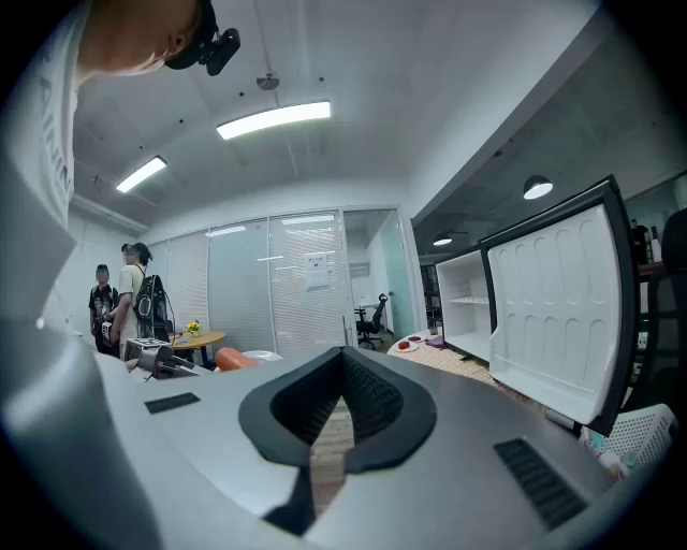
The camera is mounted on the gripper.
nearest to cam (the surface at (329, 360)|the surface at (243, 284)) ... the surface at (329, 360)
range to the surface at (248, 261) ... 2.11 m
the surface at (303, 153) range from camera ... 2.31 m
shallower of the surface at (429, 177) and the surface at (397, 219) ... the surface at (429, 177)
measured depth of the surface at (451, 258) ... 0.62 m
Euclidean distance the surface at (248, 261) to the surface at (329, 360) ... 2.44 m
